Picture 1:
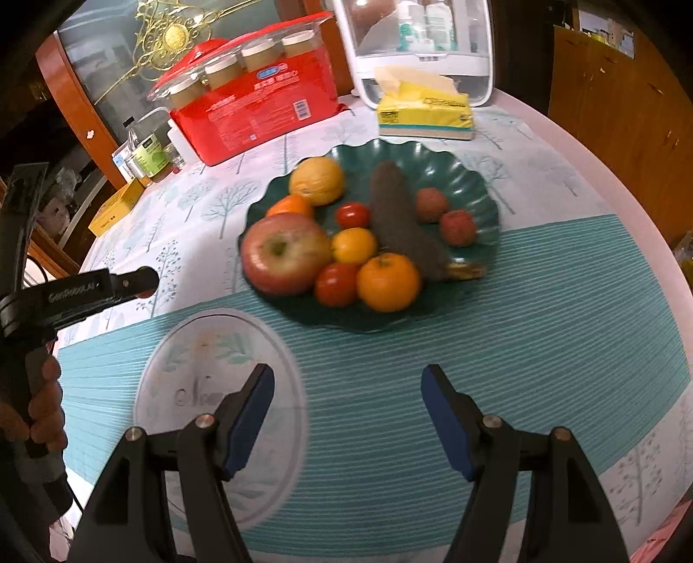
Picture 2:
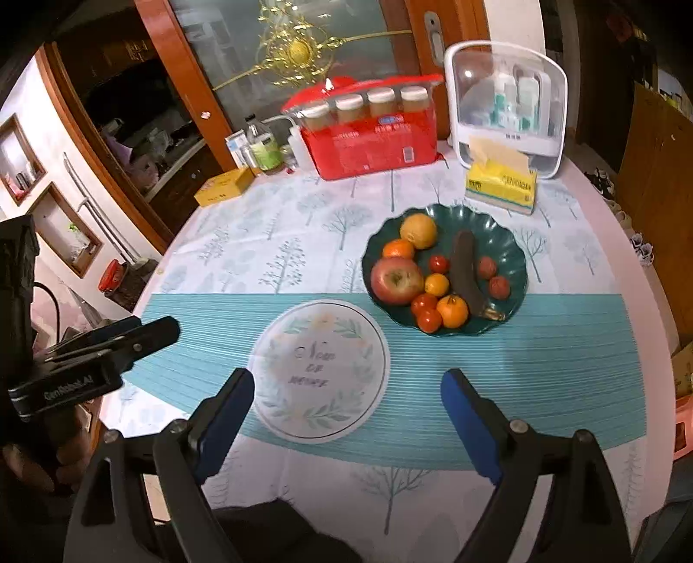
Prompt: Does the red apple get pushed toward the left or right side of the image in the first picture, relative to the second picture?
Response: left

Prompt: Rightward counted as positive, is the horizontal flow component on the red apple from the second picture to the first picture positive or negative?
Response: negative

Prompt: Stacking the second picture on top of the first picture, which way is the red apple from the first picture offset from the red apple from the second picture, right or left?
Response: left

